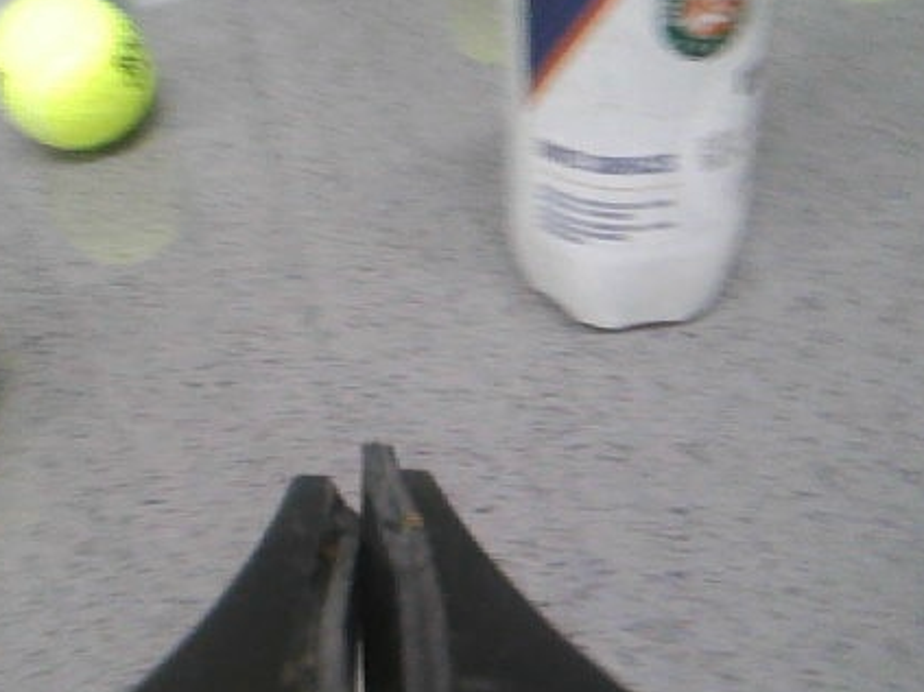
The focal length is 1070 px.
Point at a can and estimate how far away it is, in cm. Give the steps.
Position in the image: (638, 66)
Endpoints: (512, 77), (761, 77)
Size in pixels = 761 - 512 = 249 px
Physical size ≈ 6.7 cm
Depth = focal length × physical size / size in pixels = 1070 × 6.7 / 249 = 28.8 cm
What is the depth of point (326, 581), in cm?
9.2
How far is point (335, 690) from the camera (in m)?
0.08
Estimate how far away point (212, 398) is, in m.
0.35
